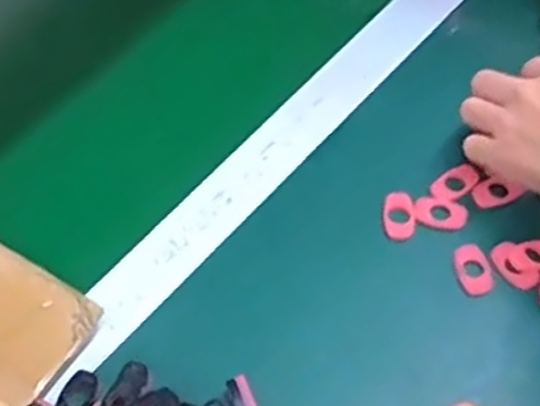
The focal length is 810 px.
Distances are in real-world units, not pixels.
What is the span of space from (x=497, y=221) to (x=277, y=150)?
15.1cm

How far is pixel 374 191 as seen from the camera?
1.740ft

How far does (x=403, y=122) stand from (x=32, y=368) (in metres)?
0.291

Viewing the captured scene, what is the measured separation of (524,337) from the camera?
0.483 m

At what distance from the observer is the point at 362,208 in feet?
1.716

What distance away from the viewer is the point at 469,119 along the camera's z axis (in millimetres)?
523

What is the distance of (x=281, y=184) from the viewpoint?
527 millimetres

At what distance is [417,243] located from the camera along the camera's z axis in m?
0.514

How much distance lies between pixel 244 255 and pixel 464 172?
0.155m

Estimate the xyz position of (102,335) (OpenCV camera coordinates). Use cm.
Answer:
(-10.1, 8.0, 47.9)

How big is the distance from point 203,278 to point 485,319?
17.6cm

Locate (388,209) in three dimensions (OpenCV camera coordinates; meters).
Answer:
(0.077, 0.005, 0.526)

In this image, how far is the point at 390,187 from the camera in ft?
1.753

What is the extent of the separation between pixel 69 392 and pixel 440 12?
0.375m

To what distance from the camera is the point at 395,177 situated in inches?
21.21

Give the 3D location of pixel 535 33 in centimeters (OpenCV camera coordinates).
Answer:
(18.9, -11.8, 60.0)

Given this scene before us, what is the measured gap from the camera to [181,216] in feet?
1.800
